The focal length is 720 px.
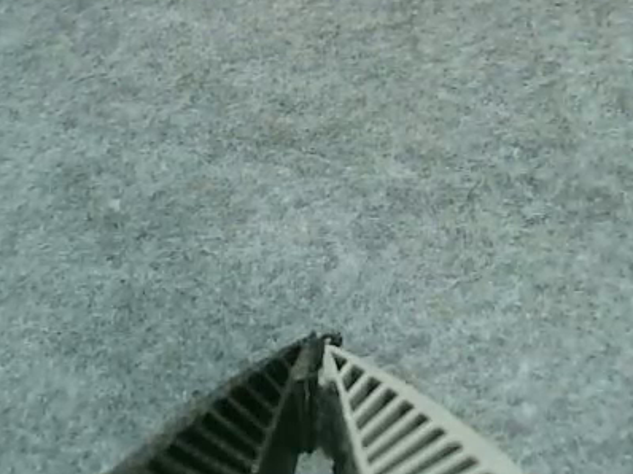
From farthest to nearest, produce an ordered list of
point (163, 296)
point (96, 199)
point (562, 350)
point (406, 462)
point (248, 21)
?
point (248, 21) → point (96, 199) → point (163, 296) → point (562, 350) → point (406, 462)

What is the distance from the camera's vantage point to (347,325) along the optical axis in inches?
7.36

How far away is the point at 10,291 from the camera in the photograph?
216 mm

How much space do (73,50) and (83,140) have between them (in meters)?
0.045

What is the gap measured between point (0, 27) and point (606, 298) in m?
0.238

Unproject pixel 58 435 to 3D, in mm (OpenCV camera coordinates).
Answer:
(-67, 51, 189)

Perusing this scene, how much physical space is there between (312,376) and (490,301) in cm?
7.3

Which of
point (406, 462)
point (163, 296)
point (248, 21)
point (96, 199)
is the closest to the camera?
point (406, 462)

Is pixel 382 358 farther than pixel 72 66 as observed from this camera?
No

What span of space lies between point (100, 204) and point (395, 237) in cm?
9.3

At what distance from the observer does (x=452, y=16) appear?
9.20 inches

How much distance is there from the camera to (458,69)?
22.2cm

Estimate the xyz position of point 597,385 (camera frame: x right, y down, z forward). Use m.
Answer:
(0.066, 0.035, 0.166)

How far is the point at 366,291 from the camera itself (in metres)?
0.190

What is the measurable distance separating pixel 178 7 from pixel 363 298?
0.140 metres

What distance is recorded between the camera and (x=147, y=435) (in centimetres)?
18.3

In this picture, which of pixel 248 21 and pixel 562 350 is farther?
pixel 248 21

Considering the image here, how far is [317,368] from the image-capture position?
128 mm

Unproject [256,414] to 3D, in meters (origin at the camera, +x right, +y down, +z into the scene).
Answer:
(-0.009, 0.028, 0.114)

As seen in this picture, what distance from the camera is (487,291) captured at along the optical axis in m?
0.183

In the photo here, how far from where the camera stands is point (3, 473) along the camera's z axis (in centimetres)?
18.7

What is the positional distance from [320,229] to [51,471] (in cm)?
9.3
